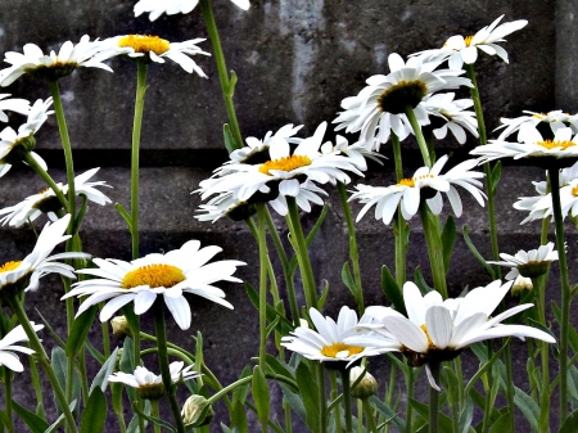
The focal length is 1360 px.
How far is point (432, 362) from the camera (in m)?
0.503
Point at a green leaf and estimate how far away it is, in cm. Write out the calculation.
Location: (448, 240)
Edges: (446, 274), (450, 215)
Span in the image = √((450 - 446)² + (274 - 215)²) = 59 px
Actual span ≈ 2.9 cm
Distance from the camera = focal length · actual span / span in the image = 1360 · 2.9 / 59 = 66.8 cm
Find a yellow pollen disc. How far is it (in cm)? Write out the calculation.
Location: (153, 276)
Edges: (122, 279), (184, 274)
Span in the image = √((184 - 122)² + (279 - 274)²) = 62 px
Actual span ≈ 2.5 cm
Distance from the camera = focal length · actual span / span in the image = 1360 · 2.5 / 62 = 54.8 cm
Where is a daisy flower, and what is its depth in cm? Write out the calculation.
Location: (451, 323)
Edges: (371, 329), (552, 337)
Span in the image = √((552 - 371)² + (337 - 329)²) = 181 px
Actual span ≈ 6.5 cm
Distance from the camera = focal length · actual span / span in the image = 1360 · 6.5 / 181 = 48.8 cm
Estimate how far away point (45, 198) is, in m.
0.722
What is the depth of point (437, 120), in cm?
73.6
